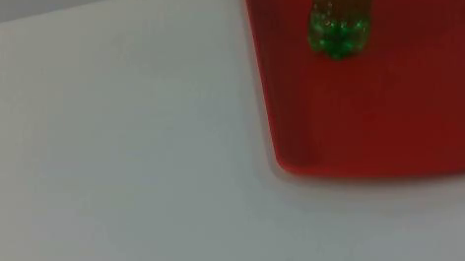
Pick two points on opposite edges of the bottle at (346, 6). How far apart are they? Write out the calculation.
Real size ≈ 5.6 cm
Edge pixels: (313, 5), (371, 8)
Size in pixels = √((371 - 313)² + (8 - 5)²) = 58 px
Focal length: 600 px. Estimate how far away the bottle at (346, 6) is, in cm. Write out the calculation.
Distance from the camera = focal length × real size / size in pixels = 600 × 5.6 / 58 = 57.9 cm
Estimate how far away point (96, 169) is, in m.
0.548
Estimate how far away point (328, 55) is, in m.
0.626
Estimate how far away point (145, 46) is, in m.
0.664
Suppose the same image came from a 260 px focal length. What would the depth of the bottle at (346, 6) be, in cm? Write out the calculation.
Distance from the camera = focal length × real size / size in pixels = 260 × 5.6 / 58 = 25.1 cm
